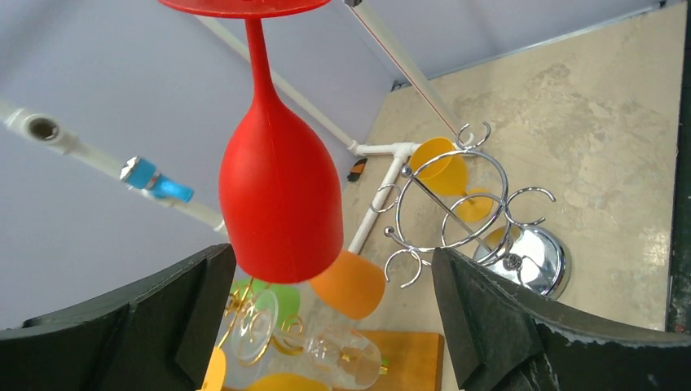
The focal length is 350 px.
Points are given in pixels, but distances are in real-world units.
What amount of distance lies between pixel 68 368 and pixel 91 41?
767 mm

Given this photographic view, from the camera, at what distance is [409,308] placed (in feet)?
2.141

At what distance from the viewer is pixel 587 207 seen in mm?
536

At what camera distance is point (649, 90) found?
0.566 meters

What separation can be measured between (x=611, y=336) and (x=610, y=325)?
0.018 meters

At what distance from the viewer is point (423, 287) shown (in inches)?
25.86

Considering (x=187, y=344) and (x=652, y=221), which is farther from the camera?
(x=652, y=221)

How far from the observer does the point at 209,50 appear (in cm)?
76.3

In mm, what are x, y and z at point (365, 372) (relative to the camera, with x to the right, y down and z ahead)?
(18, 202, 402)

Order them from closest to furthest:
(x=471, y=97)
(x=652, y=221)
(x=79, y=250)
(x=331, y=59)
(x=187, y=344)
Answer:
(x=187, y=344) < (x=652, y=221) < (x=79, y=250) < (x=471, y=97) < (x=331, y=59)

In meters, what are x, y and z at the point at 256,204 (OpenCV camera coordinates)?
(-0.050, 0.004, 0.186)

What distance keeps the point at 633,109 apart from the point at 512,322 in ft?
2.194

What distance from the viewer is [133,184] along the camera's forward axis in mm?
435

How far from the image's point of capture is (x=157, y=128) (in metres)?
0.697

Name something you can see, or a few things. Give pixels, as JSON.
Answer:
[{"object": "clear glass", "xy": [341, 349]}, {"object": "chrome rack", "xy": [455, 203]}]

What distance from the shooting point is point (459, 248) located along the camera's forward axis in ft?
2.132

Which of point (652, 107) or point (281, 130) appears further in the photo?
point (652, 107)

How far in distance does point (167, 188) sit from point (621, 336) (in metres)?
0.480
